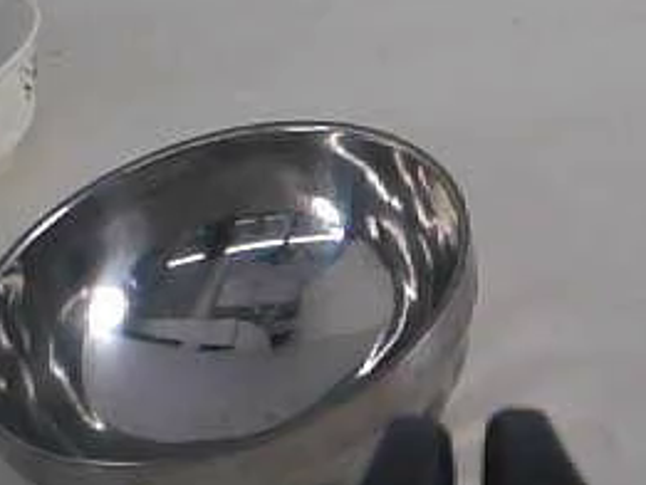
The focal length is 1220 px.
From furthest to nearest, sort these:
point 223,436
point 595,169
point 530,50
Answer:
point 530,50 > point 595,169 > point 223,436

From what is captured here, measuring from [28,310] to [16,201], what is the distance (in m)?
0.155

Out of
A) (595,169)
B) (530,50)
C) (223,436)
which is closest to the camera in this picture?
(223,436)

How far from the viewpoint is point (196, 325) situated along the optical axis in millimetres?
381

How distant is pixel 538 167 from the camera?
43.9 centimetres

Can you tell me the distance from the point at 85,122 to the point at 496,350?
24.6 centimetres

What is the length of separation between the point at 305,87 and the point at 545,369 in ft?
0.684

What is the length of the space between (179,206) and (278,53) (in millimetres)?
188

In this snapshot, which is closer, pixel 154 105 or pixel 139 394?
pixel 139 394

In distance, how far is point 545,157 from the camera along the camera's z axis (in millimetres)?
441

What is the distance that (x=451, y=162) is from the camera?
45.3 centimetres

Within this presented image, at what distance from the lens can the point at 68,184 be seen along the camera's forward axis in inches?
19.85

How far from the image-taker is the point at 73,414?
353 mm

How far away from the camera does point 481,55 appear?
50.9cm

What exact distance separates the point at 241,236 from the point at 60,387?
2.72 inches

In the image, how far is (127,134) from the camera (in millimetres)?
525

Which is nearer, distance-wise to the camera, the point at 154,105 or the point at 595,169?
the point at 595,169

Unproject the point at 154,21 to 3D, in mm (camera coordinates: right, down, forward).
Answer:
(-82, -109, 607)

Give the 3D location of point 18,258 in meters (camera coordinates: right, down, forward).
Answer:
(-0.085, 0.004, 0.359)

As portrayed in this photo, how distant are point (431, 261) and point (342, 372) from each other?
47 millimetres

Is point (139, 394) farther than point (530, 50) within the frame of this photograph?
No

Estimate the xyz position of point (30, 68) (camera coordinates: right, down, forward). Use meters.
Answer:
(-0.119, -0.073, 0.521)

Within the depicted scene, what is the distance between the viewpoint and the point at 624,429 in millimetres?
333
